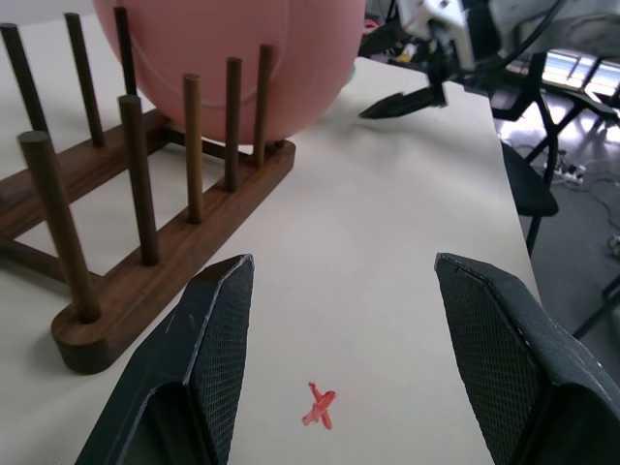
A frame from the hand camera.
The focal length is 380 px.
Depth to the surface at (16, 313), please. Reply in plain English.
Answer: In this image, the depth of the surface at (16, 313) is roughly 6.6 inches.
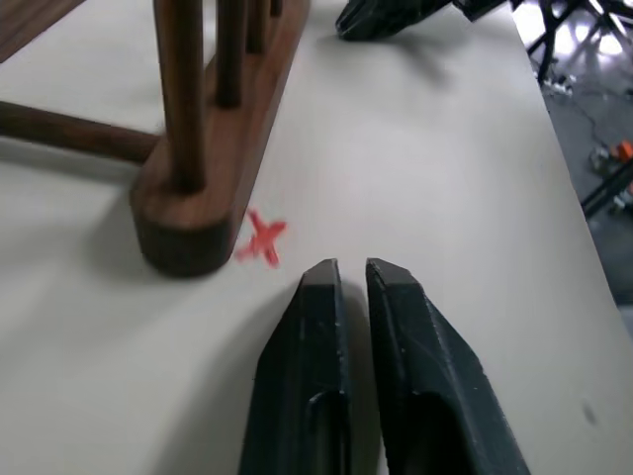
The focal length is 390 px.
Depth to the surface at (88, 352), please. Reply in plain English.
Answer: In this image, the depth of the surface at (88, 352) is roughly 3.1 inches.
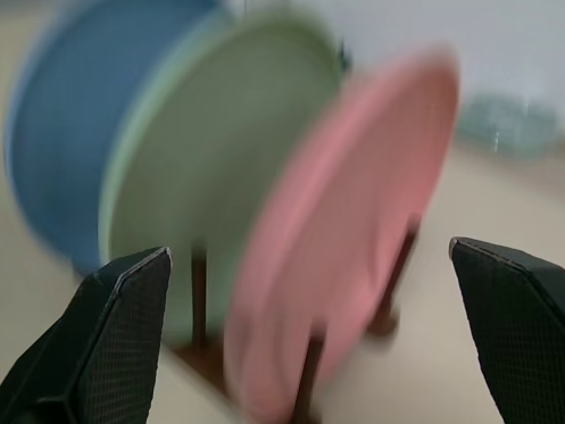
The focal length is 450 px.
Depth to the surface at (524, 258), please. Reply in plain English.
Answer: In this image, the depth of the surface at (524, 258) is roughly 3.2 inches.
